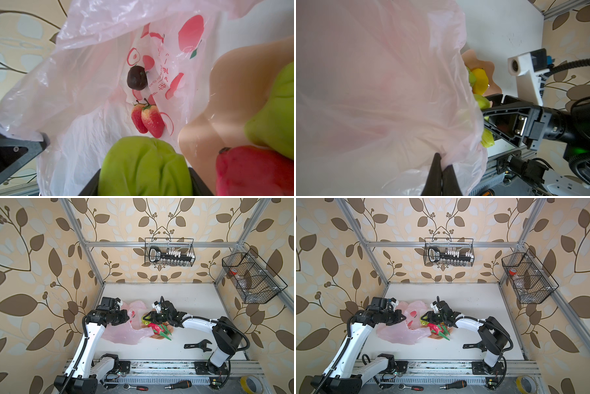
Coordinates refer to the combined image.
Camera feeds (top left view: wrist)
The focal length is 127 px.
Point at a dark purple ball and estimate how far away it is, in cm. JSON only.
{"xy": [137, 77], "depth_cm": 33.5}
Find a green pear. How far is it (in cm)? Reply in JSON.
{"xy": [145, 188], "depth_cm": 6.8}
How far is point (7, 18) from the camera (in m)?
0.37
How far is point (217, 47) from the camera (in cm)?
19.1
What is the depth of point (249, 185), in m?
0.08
